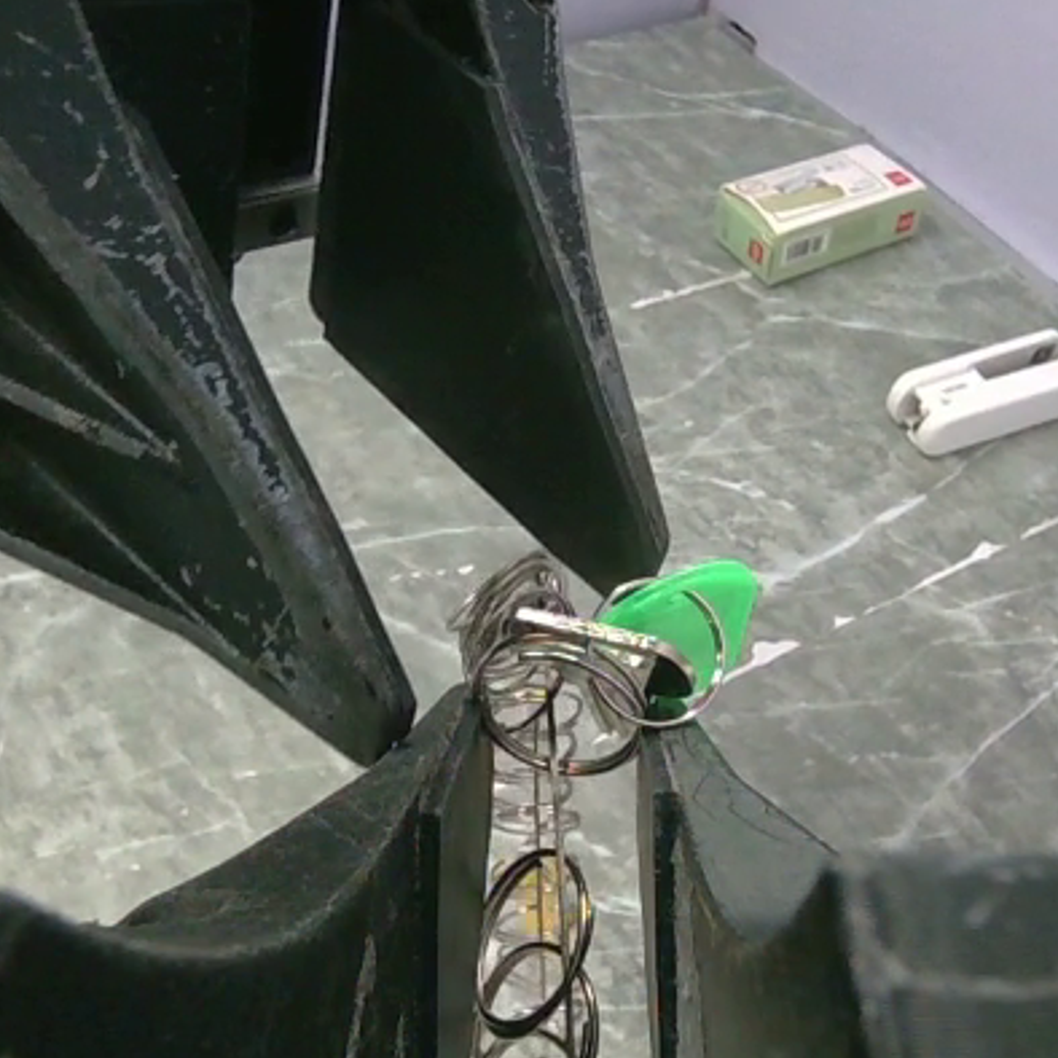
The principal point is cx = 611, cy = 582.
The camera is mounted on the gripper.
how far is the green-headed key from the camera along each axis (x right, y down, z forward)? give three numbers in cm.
(0.8, 0.4, 13.1)

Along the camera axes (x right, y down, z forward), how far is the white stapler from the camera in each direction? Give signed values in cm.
(18.6, -9.2, 51.0)

